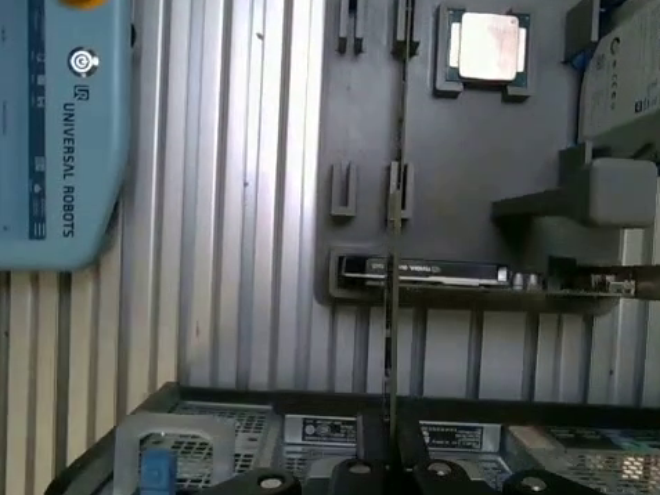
the grey fixture tray at <457, 137> depth (from camera): 36.3cm
less depth (point <206, 365> vs point <646, 98>): Point <646, 98>
shallower of point <648, 148> and point <630, 327>: Point <648, 148>
point <309, 111> range from camera: 37.2cm
estimated depth of point <651, 350>: 37.4cm
distance from camera to point <137, 54>: 36.8cm
